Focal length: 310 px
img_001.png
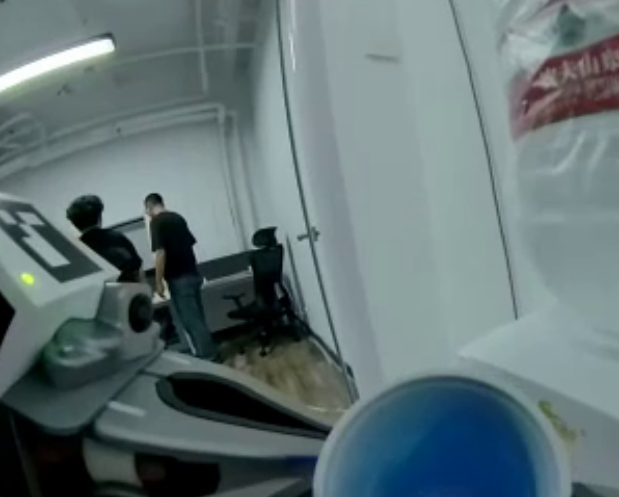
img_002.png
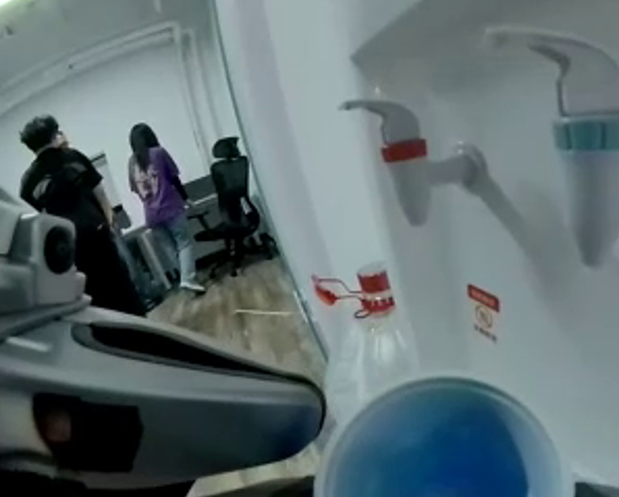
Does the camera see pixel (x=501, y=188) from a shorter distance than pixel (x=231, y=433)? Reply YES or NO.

NO

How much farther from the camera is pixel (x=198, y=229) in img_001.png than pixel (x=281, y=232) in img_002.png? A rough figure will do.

3.3 m

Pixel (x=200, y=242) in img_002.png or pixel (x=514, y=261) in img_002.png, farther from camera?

pixel (x=200, y=242) in img_002.png

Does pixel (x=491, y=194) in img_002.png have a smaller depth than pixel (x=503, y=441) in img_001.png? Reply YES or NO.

NO

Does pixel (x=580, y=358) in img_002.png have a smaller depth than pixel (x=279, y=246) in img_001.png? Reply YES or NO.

YES

